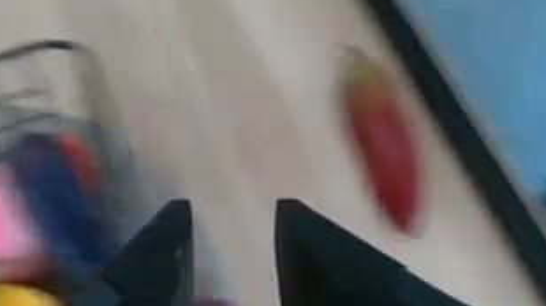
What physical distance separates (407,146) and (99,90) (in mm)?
232

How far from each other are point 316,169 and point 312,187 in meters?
0.014

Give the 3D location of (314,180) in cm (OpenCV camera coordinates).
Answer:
(2.8, 1.9, 42.5)

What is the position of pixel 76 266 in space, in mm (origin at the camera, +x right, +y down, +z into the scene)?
(-112, 65, 315)

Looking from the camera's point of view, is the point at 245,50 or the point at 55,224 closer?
the point at 55,224

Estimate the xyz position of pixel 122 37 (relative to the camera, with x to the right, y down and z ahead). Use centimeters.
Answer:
(-12.3, -9.5, 45.3)

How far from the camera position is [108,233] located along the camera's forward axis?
0.320 meters

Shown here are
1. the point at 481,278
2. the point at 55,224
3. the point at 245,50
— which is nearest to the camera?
the point at 55,224

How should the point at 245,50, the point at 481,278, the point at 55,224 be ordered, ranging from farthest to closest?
the point at 245,50
the point at 481,278
the point at 55,224

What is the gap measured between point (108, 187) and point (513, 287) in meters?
0.284

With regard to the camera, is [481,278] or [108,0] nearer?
[481,278]

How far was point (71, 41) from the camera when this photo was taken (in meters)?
0.447

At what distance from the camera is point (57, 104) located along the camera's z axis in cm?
42.5

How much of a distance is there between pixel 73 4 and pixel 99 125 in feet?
0.385

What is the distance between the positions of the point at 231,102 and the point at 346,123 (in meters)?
0.088

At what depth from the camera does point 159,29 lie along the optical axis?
459 mm

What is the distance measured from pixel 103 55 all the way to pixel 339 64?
188 millimetres

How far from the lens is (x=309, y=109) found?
445 mm

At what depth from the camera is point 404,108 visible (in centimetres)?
44.5

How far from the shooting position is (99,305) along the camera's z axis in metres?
0.063

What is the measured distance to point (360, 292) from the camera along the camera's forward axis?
0.243ft

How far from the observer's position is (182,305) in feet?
0.236

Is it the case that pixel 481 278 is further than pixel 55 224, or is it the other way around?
pixel 481 278
